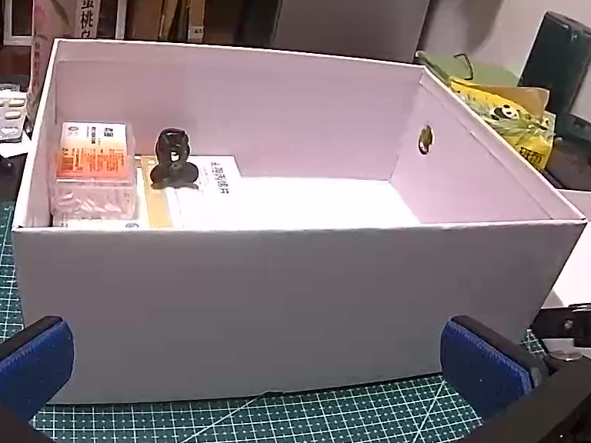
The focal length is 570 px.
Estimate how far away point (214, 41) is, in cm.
191.5
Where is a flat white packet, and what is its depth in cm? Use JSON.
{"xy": [214, 189], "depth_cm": 40.8}
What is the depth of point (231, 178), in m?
0.422
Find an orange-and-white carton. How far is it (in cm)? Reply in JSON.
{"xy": [95, 158], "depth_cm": 35.9}
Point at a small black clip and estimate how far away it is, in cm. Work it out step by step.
Position in the image: (171, 158)
Edges: (174, 128), (174, 188)
Apparent size = 188 - 128 = 60 px
True size ~ 4.2 cm
Depth = focal length * true size / apparent size = 570 * 4.2 / 60 = 39.9 cm
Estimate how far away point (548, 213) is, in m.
0.306
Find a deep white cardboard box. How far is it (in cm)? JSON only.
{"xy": [284, 289], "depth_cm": 24.5}
